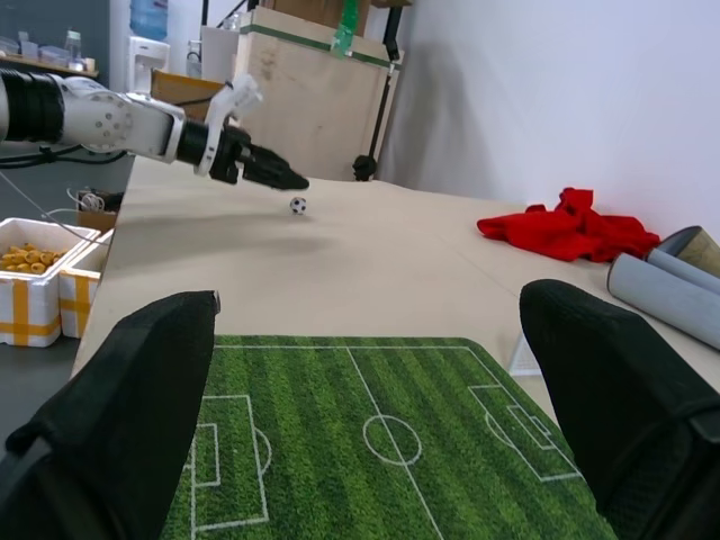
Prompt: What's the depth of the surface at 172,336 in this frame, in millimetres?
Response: 76 millimetres

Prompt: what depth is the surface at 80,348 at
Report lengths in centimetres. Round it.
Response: 26 centimetres

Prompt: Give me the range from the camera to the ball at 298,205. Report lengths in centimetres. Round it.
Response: 58 centimetres

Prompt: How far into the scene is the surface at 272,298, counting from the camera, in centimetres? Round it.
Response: 36 centimetres

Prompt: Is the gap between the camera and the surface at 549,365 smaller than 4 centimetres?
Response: No

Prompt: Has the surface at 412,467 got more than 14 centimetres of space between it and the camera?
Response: Yes

